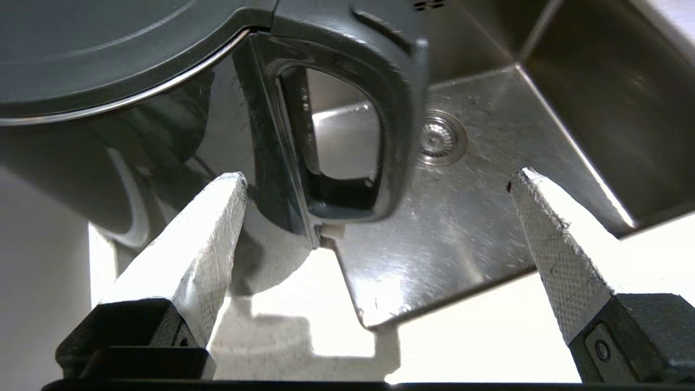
Which is farther from the spot the photo was taken from, the kettle at x=163, y=81 or the counter at x=461, y=348? Reply in plain English.

The counter is more distant.

distance camera the spot at x=444, y=150
Reply in plain English.

Depth: 61.0 cm.

Next: the spot at x=145, y=43 or the spot at x=328, y=183, which is closer to the camera? Reply in plain English.

The spot at x=145, y=43 is closest.

